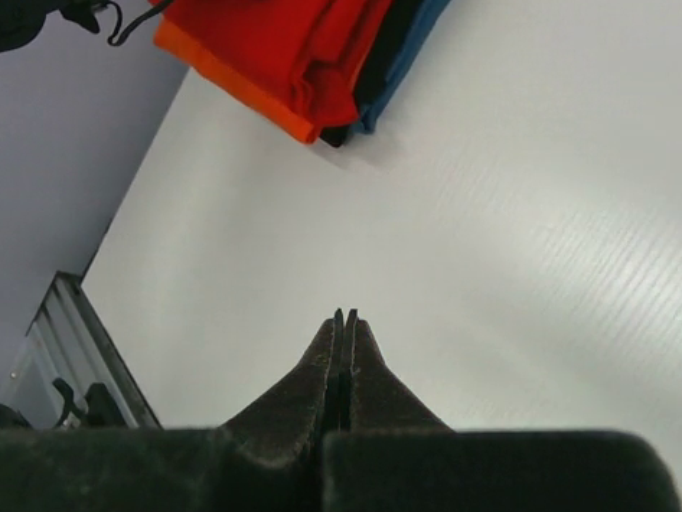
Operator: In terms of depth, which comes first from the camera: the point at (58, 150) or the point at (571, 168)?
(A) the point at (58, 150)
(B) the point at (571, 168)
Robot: B
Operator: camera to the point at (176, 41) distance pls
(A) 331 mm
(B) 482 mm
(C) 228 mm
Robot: B
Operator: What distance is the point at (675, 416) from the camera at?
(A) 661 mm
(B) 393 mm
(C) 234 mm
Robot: C
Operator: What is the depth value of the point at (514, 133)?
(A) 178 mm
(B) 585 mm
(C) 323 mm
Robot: C
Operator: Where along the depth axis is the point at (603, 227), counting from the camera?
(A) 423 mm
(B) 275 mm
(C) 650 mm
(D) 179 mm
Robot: B
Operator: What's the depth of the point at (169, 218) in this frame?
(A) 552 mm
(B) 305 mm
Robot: A
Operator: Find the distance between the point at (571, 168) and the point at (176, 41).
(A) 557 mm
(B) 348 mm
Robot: B
